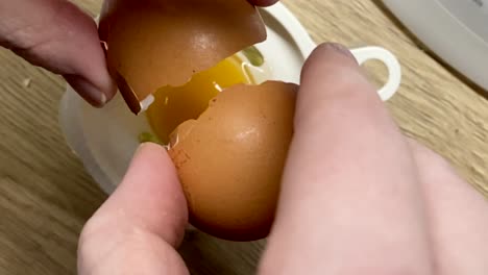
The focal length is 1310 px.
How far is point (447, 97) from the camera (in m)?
0.430
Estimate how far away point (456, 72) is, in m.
0.433
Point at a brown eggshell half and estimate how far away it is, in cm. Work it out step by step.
Location: (236, 158)
Opposite edges: (215, 235), (259, 85)
Size in pixels = √((259 - 215)² + (235 - 85)²) = 156 px
Actual size ≈ 3.9 cm
Distance from the camera = focal length × actual size / size in pixels = 1310 × 3.9 / 156 = 32.8 cm
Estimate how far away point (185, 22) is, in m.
0.339
